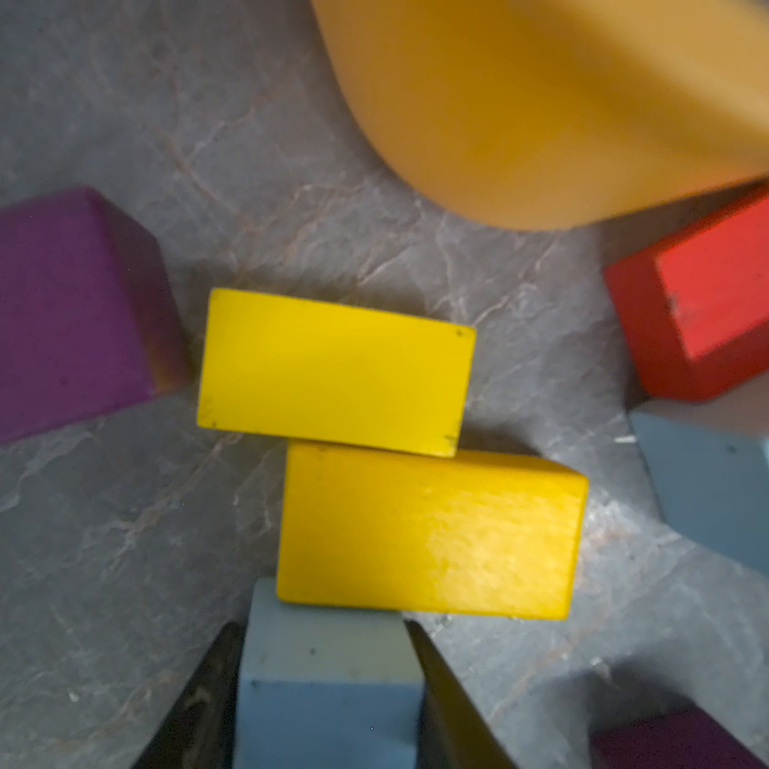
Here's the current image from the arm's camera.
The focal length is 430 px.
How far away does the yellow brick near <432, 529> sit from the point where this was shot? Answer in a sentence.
The yellow brick near <432, 529> is at a depth of 83 millimeters.
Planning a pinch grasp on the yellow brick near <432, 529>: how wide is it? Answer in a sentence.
The yellow brick near <432, 529> is roughly 29 millimeters across.
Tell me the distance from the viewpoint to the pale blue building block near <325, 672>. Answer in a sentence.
The distance from the camera to the pale blue building block near <325, 672> is 70 millimeters.
